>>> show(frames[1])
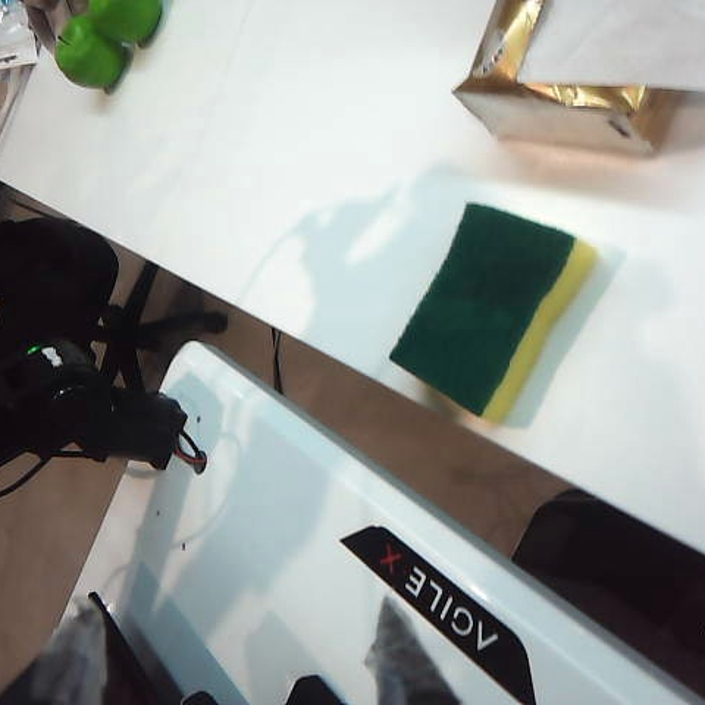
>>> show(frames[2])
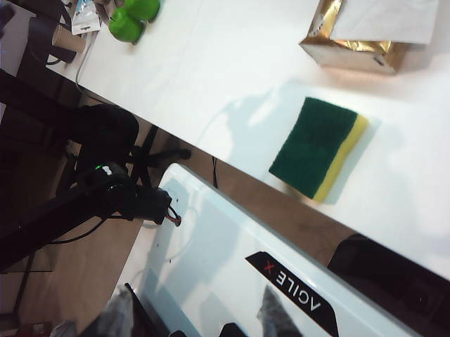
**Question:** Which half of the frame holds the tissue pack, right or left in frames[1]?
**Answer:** right

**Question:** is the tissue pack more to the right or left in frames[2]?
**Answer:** right

